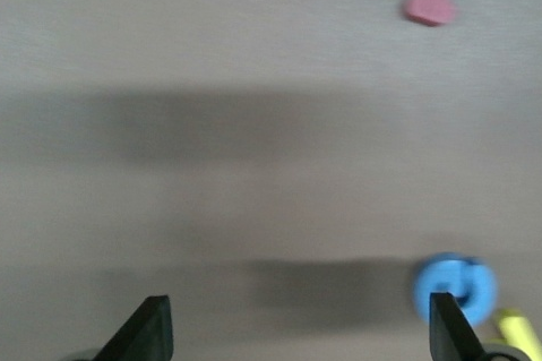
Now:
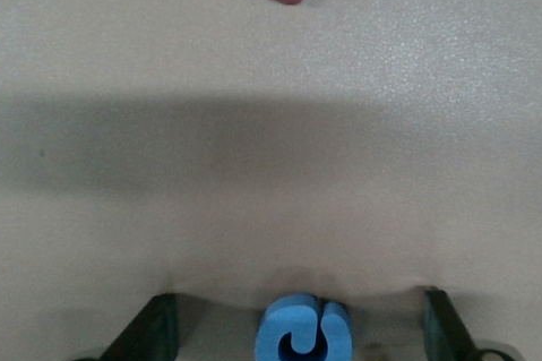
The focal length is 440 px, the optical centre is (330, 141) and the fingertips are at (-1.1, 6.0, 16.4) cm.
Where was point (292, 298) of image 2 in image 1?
[442, 256]
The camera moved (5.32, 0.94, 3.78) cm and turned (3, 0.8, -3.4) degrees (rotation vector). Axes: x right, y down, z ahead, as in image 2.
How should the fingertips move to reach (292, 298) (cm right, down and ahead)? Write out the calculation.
Match in image 1: (442, 256)
Lens distortion: small
Without the rotation = (442, 256) rotated by (-3, -0.8, 3.4) degrees = (429, 287)
Disparity in x = 429 - 292 = 137 px
Pixels from centre = 429 - 330 = 99 px
Depth = (focal length × move right - pixels from centre × move ahead) / disparity = (440 × 5.32 - 99 × 3.78) / 137 = (2340.8 - 374.22) / 137 = 1966.58 / 137 = 14.4 cm
Right of the camera = (x - centre x) × depth / focal length = (292 - 330) × 14.4 / 440 = -1.2 cm
Down from the camera = (y - centre y) × depth / focal length = (298 - 141) × 14.4 / 440 = 5.1 cm
Offset = (right, down, depth) - fingertips = (-1.2, 5.1, 14.4) - (-1.1, 6.0, 16.4) = (-0.1, -0.9, -2.0) cm
Between the fingers? maybe
